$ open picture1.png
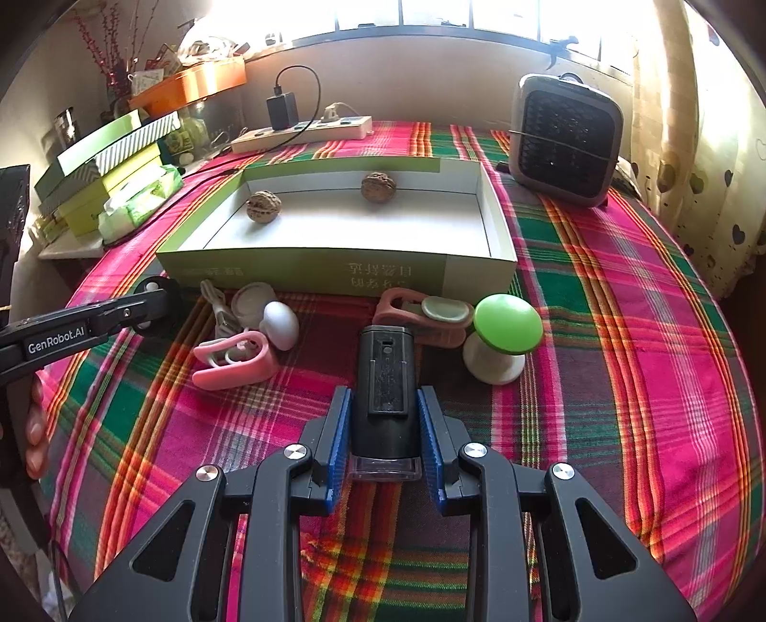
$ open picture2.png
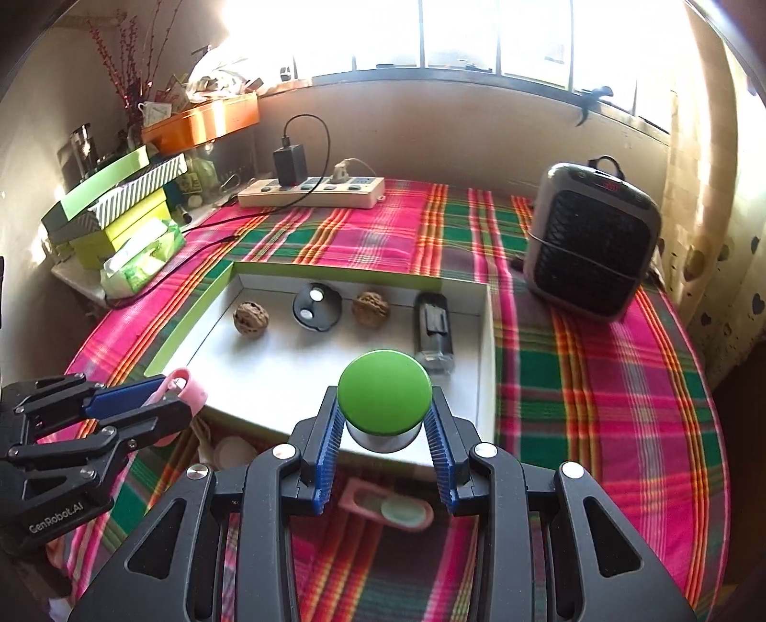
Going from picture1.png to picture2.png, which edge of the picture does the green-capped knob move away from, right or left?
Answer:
Right
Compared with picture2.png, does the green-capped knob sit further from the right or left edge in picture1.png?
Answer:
Left
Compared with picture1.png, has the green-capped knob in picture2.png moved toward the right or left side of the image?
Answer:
Left
